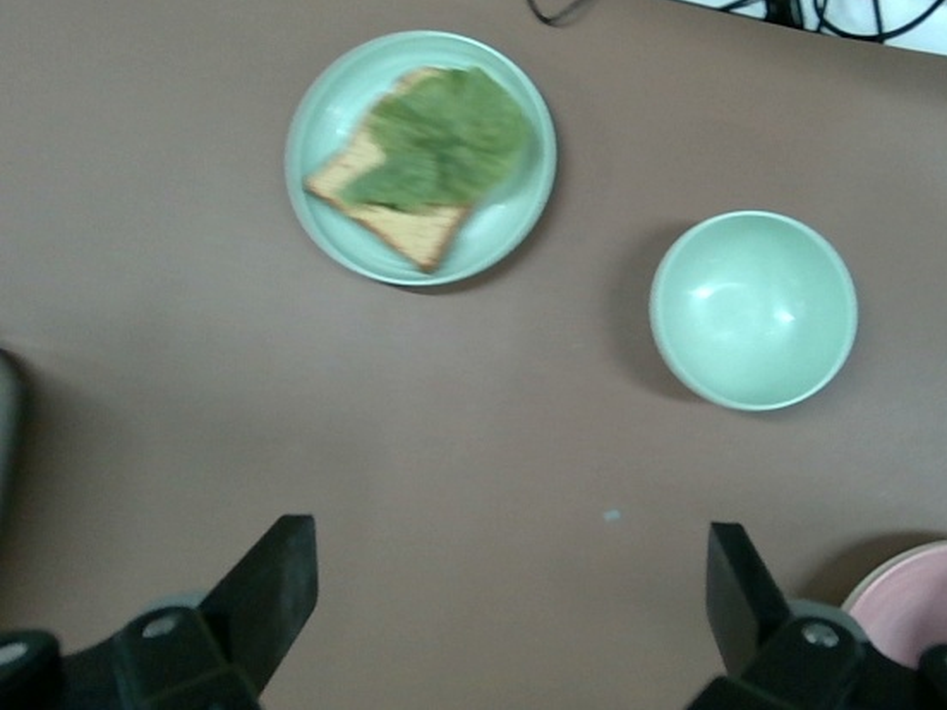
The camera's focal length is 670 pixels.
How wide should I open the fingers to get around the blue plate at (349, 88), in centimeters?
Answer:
20.1
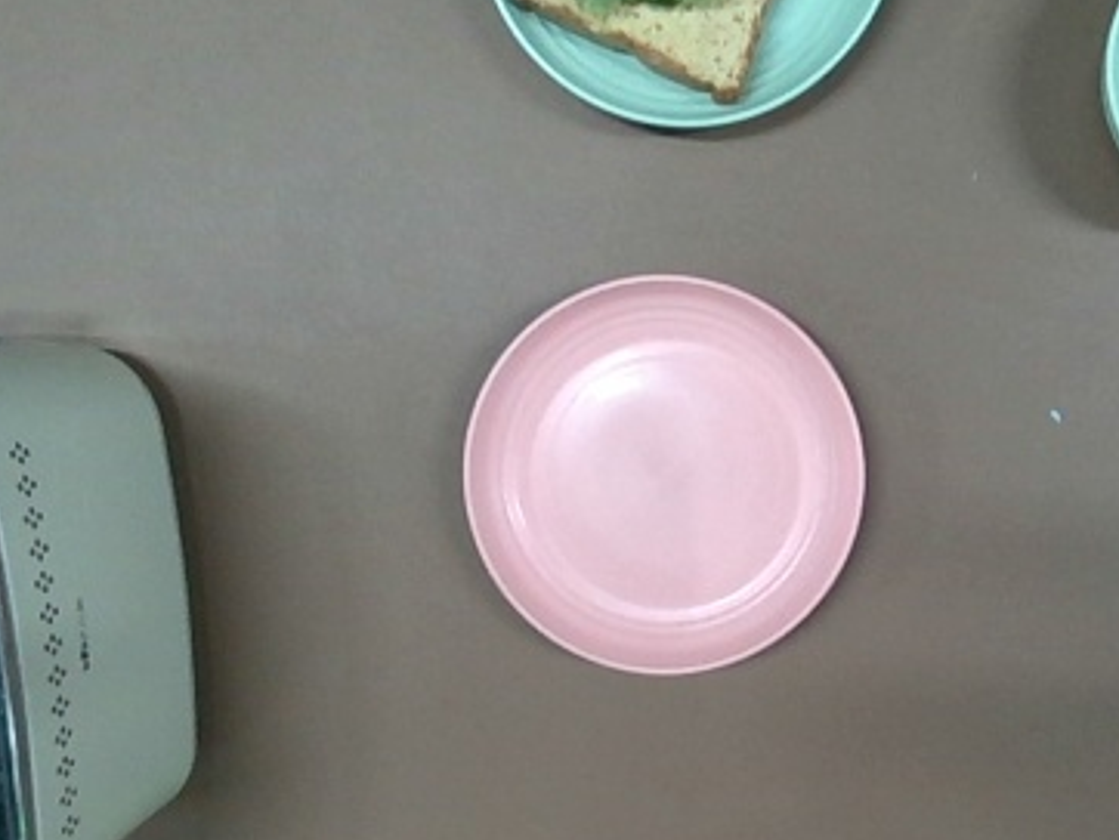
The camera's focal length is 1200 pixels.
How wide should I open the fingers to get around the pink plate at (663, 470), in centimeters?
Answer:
20.0
